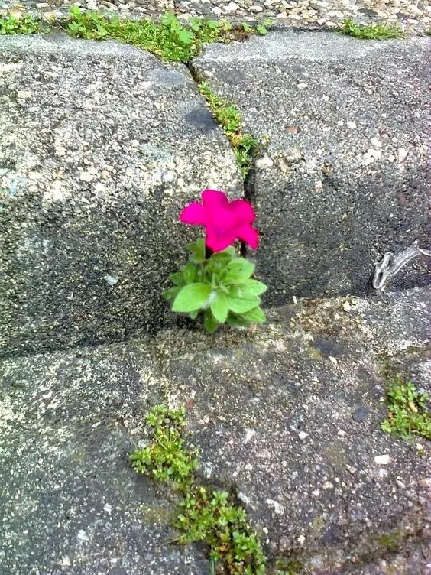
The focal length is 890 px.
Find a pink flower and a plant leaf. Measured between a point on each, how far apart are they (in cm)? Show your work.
Pink flower: at (222, 219), depth ≈ 64.8 cm
Plant leaf: at (192, 297), depth ≈ 67.4 cm
Difference across the image ≈ 6.2 cm
Depth difference = 67.4 - 64.8 = 2.6 cm
Distance = sqrt(difference across the image^2 + depth difference^2) = sqrt(6.2^2 + 2.6^2) = 6.7 cm
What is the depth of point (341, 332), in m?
0.766
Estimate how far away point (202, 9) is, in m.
0.877
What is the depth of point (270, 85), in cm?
78.3
